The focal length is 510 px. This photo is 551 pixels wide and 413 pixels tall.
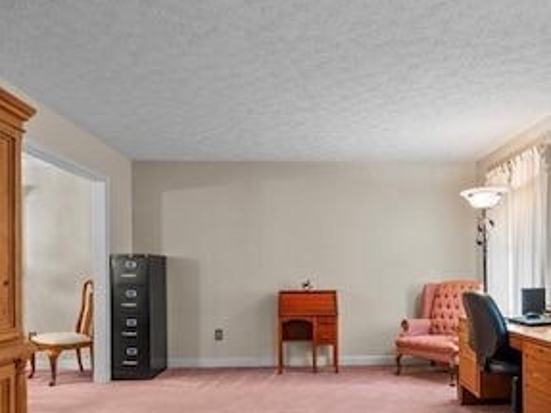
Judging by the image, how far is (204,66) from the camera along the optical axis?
3427mm

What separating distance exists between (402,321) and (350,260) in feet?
3.11

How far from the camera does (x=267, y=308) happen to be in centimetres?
599

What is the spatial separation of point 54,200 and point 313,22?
188 inches

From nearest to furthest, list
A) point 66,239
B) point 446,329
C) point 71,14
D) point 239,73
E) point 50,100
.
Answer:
point 71,14
point 239,73
point 50,100
point 446,329
point 66,239

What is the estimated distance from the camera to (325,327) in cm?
551

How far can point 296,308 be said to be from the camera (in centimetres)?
557

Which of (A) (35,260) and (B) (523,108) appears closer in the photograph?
(B) (523,108)

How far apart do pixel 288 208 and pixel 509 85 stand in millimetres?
3046

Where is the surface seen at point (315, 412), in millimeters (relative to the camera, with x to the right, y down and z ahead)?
(329, 1633, 3849)

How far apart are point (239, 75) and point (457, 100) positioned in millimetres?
1677

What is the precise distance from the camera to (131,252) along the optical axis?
20.0 feet

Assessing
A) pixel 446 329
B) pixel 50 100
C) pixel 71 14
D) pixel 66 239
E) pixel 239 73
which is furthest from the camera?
pixel 66 239

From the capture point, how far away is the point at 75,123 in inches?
190

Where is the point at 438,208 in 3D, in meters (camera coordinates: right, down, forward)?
(1.99, 0.05, 6.06)

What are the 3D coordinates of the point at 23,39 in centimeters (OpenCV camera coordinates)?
(-137, -89, 314)

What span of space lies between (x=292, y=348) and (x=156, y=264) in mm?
1828

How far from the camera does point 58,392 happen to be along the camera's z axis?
485 cm

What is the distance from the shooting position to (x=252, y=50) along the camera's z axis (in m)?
3.19

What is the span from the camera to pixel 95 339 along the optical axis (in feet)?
17.6

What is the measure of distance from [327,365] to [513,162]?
2977 millimetres

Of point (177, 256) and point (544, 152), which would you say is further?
point (177, 256)
